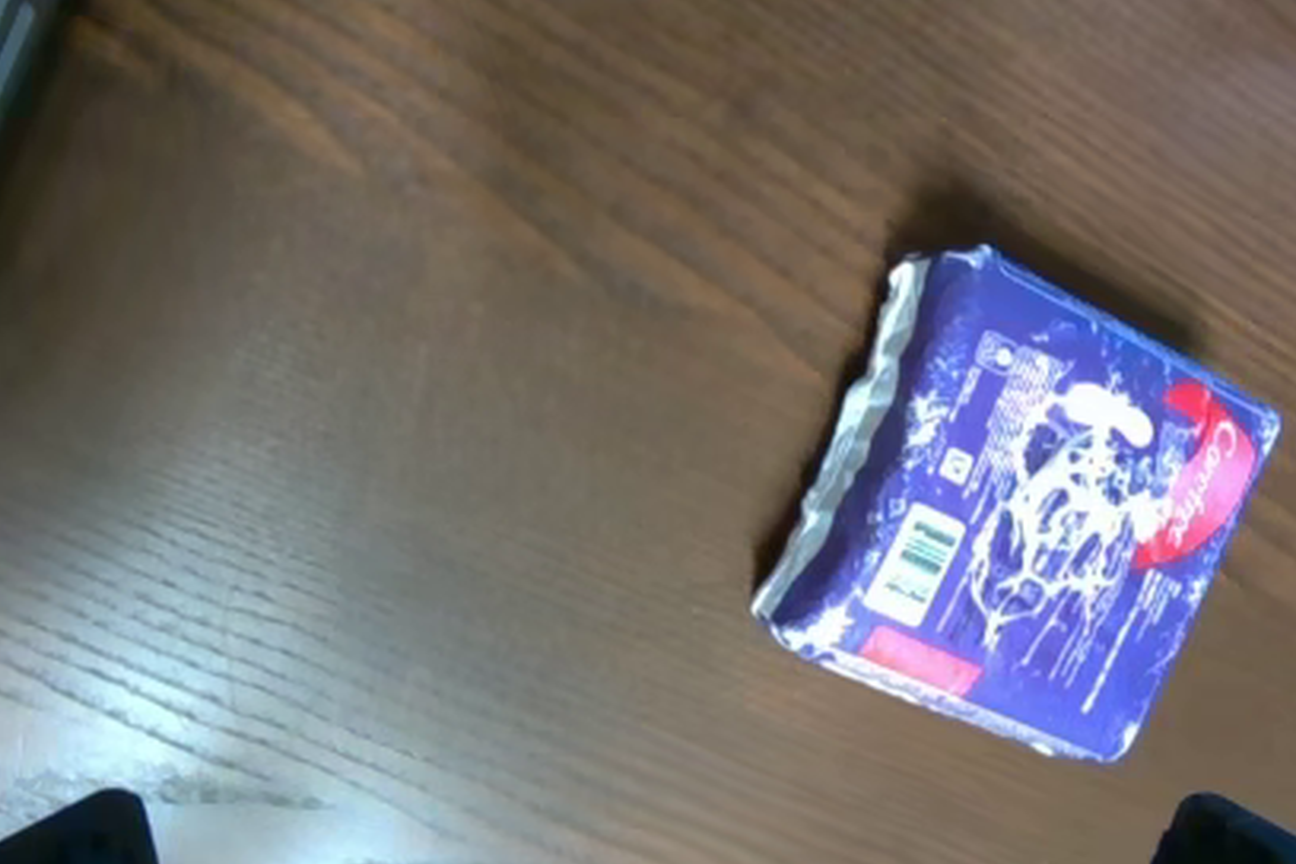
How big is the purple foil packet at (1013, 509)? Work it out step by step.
Physical size: about 12.5 cm
Endpoints: (926, 705), (1100, 317)
Size in pixels = sqrt((1100 - 926)^2 + (705 - 317)^2) = 425 px
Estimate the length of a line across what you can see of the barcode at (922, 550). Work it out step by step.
Physical size: about 3.3 cm
Endpoints: (890, 615), (941, 513)
Size in pixels = sqrt((941 - 890)^2 + (615 - 513)^2) = 114 px
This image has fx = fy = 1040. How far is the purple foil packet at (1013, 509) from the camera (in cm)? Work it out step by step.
Depth = focal length * physical size / size in pixels = 1040 * 12.5 / 425 = 30.6 cm
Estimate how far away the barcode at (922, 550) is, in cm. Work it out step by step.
Depth = focal length * physical size / size in pixels = 1040 * 3.3 / 114 = 30.1 cm
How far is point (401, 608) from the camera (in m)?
0.32
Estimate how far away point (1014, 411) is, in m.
0.30
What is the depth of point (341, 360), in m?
0.30
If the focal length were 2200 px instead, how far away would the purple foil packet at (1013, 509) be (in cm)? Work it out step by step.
Depth = focal length * physical size / size in pixels = 2200 * 12.5 / 425 = 64.7 cm
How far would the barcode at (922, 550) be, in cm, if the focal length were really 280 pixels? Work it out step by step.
Depth = focal length * physical size / size in pixels = 280 * 3.3 / 114 = 8.1 cm
